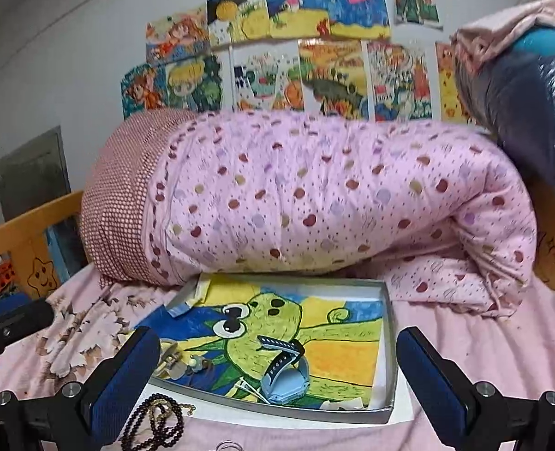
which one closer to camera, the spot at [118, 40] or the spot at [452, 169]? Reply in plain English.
It's the spot at [452, 169].
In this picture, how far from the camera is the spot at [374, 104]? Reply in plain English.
Close to 40.4 inches.
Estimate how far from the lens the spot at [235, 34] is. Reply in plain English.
Estimated at 38.1 inches.
